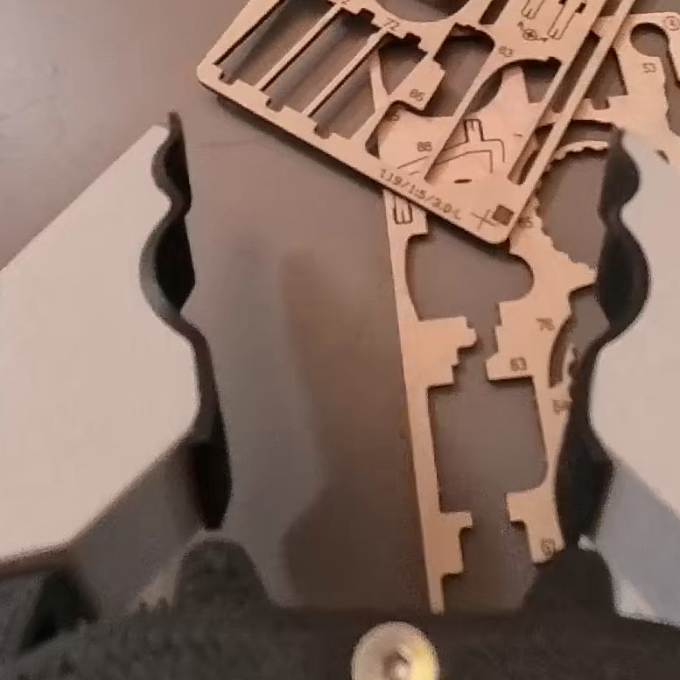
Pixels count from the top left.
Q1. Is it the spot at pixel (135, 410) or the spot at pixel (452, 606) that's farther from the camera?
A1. the spot at pixel (452, 606)

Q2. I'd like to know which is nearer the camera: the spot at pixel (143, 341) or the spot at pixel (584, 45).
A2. the spot at pixel (143, 341)

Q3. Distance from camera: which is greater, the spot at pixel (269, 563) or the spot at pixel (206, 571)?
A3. the spot at pixel (269, 563)

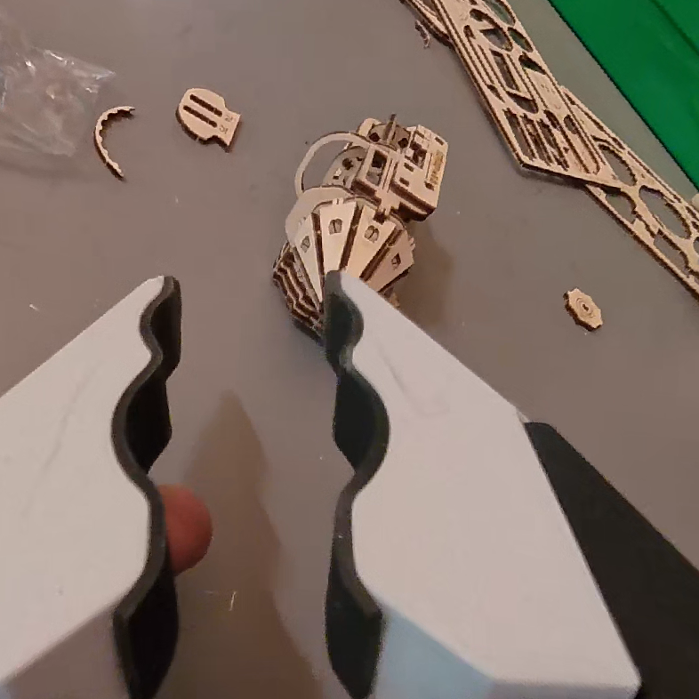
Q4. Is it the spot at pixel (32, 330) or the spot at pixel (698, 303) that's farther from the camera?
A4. the spot at pixel (698, 303)

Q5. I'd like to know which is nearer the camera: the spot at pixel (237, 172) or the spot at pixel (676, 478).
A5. the spot at pixel (237, 172)

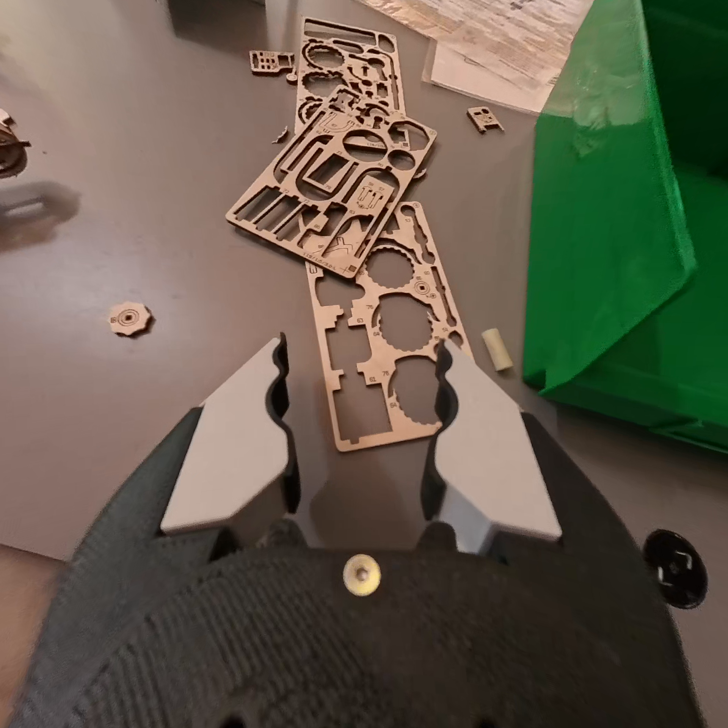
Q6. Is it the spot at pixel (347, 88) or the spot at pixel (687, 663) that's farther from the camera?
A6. the spot at pixel (347, 88)

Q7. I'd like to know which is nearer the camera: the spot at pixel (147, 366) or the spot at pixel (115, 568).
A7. the spot at pixel (115, 568)

